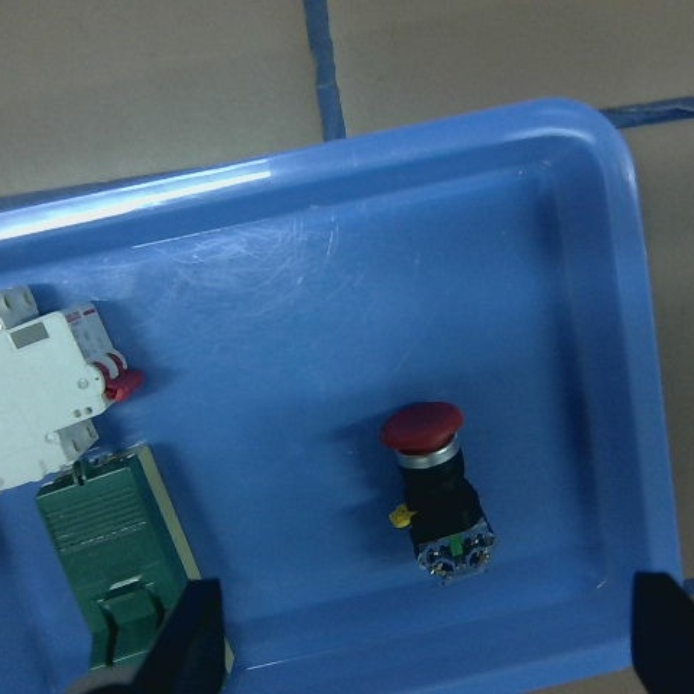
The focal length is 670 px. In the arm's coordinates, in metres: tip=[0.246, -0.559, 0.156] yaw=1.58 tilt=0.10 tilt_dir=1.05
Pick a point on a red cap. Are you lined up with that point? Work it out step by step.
Red cap: at (418, 430)
Going straight down, the gripper lands at: (368, 415)
Gap right in the picture ≈ 0.020 m
Gap up in the picture ≈ 0.000 m
Picture right, in the arm's axes = (cos(yaw), sin(yaw)) = (cos(1.58), sin(1.58)) = (-0.009, 1.000)
Picture up, in the arm's axes = (-sin(yaw), cos(yaw)) = (-1.000, -0.009)
Move = gap right · picture right + gap up · picture up = 0.020 · (-0.009, 1.000) + 0.000 · (-1.000, -0.009) = (0.000, 0.020) m
New position = tip + move = (0.246, -0.559) + (0.000, 0.020) = (0.246, -0.539) m
Distance to move = √(0.000² + 0.020²) = 0.02000 m
Lined up (within 0.02 m)? 0.02000 ≥ 0.02, so no
